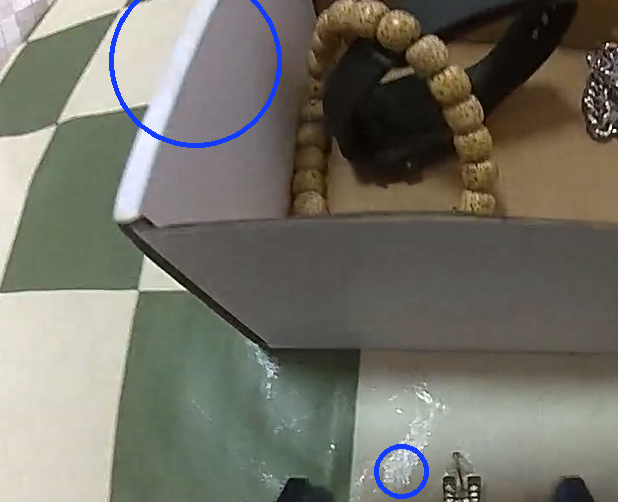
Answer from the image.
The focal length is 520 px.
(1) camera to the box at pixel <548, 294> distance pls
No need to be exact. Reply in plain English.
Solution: The depth of the box at pixel <548, 294> is 87 mm.
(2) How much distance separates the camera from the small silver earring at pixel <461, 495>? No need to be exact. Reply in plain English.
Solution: In camera coordinates, the small silver earring at pixel <461, 495> has a depth of 111 mm.
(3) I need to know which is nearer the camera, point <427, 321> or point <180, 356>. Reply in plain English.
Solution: Point <427, 321> and point <180, 356> differ in depth, and the closer of them is point <427, 321>.
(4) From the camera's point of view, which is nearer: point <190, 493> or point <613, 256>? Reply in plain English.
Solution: Of point <190, 493> and point <613, 256>, the shallower in depth is point <613, 256>.
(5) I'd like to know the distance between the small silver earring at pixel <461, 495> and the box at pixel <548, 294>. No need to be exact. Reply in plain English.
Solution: Going straight from the small silver earring at pixel <461, 495> to the box at pixel <548, 294> covers 58 mm.
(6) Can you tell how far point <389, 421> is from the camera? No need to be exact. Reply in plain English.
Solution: The distance from the camera to point <389, 421> comes out to 125 mm.
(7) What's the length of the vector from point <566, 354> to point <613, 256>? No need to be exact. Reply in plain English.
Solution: The distance from point <566, 354> to point <613, 256> is 60 mm.
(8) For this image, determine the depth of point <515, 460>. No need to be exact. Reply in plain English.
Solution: The camera depth at point <515, 460> is 112 mm.
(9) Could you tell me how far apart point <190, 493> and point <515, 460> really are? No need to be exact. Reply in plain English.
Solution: From point <190, 493> to point <515, 460> it is 88 mm.
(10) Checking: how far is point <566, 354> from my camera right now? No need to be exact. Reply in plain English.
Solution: Point <566, 354> is at a depth of 120 mm.
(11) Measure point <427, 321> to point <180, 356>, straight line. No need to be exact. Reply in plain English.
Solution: Point <427, 321> and point <180, 356> sit about 77 mm from each other.
